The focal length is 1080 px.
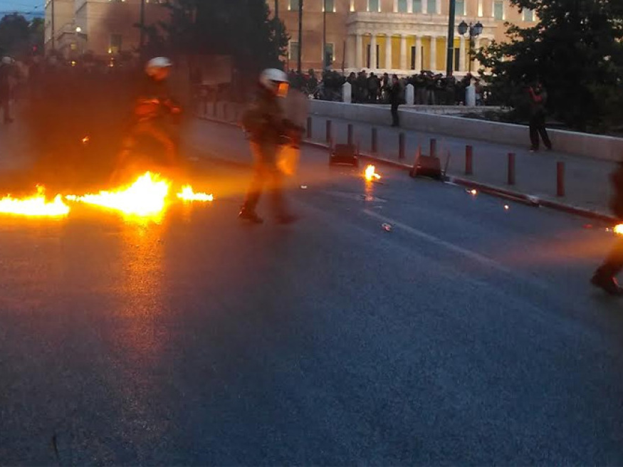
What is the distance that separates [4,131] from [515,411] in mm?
23492

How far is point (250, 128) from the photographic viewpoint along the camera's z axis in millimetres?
12891

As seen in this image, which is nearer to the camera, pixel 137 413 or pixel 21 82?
pixel 137 413

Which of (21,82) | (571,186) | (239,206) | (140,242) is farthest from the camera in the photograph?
(21,82)

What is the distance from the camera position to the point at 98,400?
5.94 m

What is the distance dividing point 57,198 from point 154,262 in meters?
5.39

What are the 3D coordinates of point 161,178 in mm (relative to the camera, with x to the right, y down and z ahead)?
(-2298, -844, 16604)

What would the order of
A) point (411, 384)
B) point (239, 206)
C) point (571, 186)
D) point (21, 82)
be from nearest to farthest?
1. point (411, 384)
2. point (239, 206)
3. point (571, 186)
4. point (21, 82)

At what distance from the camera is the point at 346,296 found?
8958mm

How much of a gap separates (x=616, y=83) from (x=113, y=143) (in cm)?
1611

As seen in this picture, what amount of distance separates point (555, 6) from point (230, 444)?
3093 cm

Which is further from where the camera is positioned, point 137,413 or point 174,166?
point 174,166

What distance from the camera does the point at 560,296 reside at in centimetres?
926

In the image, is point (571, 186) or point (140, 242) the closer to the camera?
point (140, 242)

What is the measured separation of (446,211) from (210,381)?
9.40 meters

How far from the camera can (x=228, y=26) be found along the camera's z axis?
45853 mm

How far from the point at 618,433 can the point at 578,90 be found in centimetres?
3068

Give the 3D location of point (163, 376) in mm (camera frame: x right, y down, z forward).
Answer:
(-875, 848, 6412)

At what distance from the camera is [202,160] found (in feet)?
75.0

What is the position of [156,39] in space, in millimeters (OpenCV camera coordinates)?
(-5907, -7419, 41504)

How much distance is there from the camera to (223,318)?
8.00 metres

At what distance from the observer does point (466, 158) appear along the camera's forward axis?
72.0 ft

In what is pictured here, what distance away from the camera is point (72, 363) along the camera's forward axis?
264 inches
